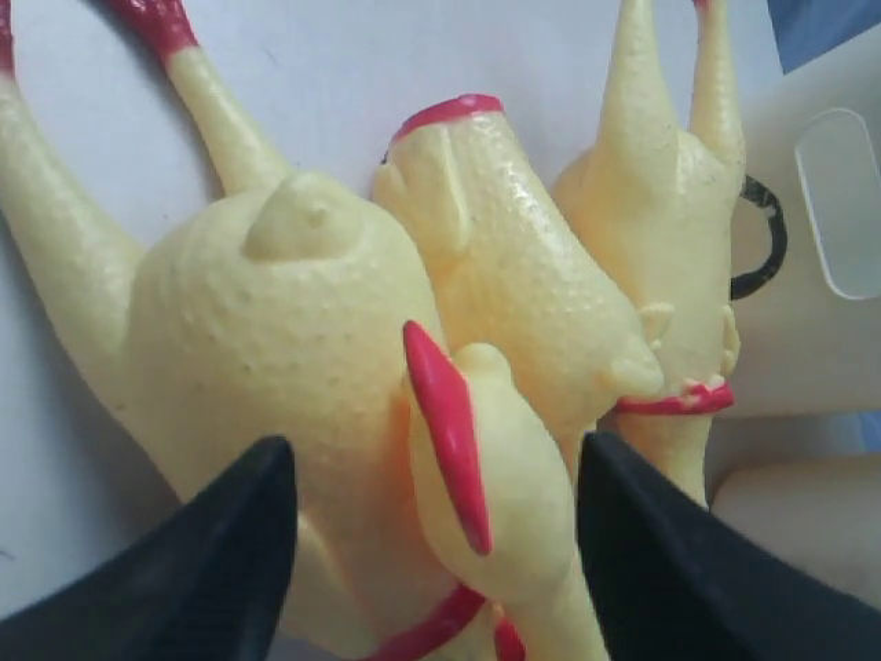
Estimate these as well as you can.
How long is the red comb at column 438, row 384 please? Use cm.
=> approximately 4.5 centimeters
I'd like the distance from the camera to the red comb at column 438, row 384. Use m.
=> approximately 0.134 meters
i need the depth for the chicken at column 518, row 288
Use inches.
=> approximately 8.5 inches
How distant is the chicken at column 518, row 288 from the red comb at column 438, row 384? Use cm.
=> approximately 8.9 centimeters
